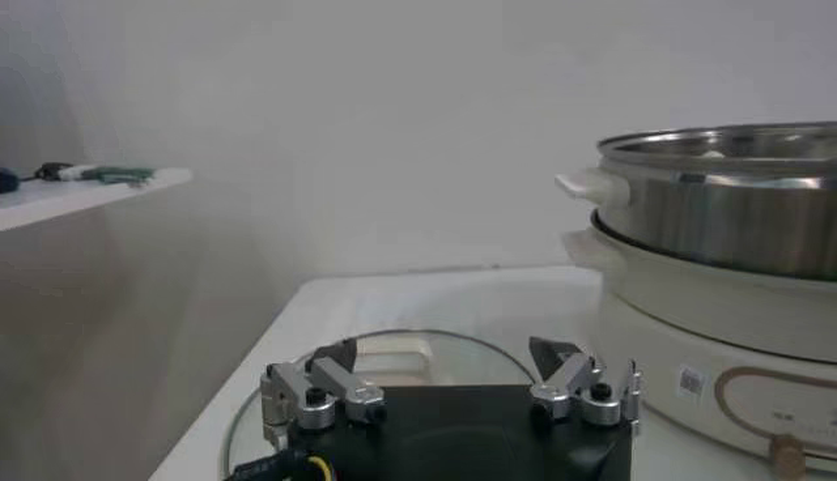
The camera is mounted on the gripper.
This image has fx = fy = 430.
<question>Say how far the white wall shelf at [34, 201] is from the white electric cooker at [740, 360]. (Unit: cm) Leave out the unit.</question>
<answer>58.5</answer>
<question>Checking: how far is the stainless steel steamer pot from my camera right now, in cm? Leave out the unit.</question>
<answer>25.9</answer>
